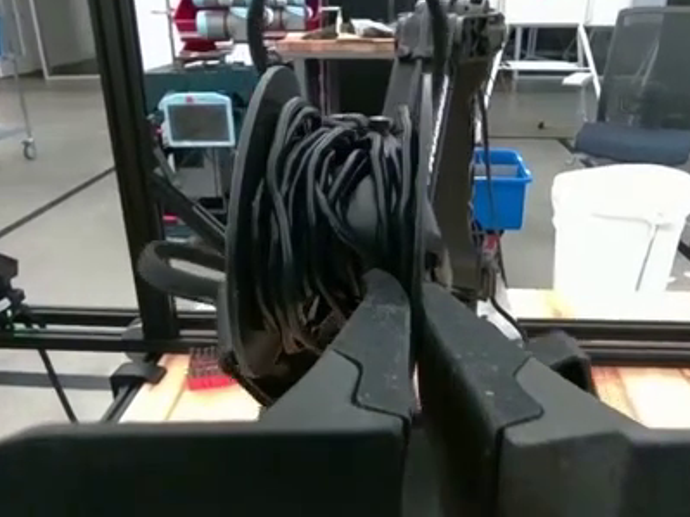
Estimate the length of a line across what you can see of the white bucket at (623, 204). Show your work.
True size ≈ 37.9 cm
Edge pixels: (556, 235), (682, 232)
Size in pixels = √((682 - 556)² + (235 - 232)²) = 126 px
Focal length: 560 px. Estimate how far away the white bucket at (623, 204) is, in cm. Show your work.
Distance = focal length × true size / size in pixels = 560 × 37.9 / 126 = 168.4 cm
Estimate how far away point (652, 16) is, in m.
2.749
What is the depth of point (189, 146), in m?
2.422
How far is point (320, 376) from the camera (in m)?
0.067
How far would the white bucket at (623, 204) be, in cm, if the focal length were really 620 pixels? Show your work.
Distance = focal length × true size / size in pixels = 620 × 37.9 / 126 = 186.5 cm
